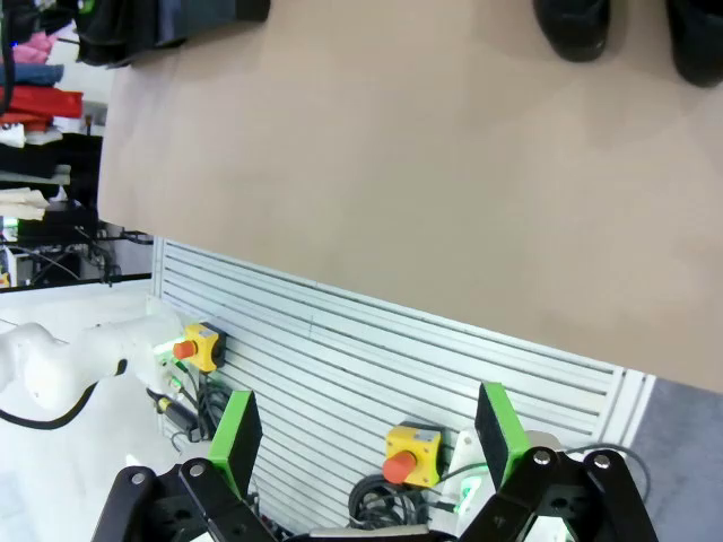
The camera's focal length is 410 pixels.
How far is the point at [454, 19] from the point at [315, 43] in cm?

18.8 cm

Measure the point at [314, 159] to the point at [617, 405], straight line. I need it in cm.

50.1 cm

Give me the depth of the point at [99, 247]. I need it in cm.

268.0 cm

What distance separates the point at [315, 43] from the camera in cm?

47.0 cm

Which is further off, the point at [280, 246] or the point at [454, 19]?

the point at [280, 246]

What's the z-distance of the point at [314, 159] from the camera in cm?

48.7 cm

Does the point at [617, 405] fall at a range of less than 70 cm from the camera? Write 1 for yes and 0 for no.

1

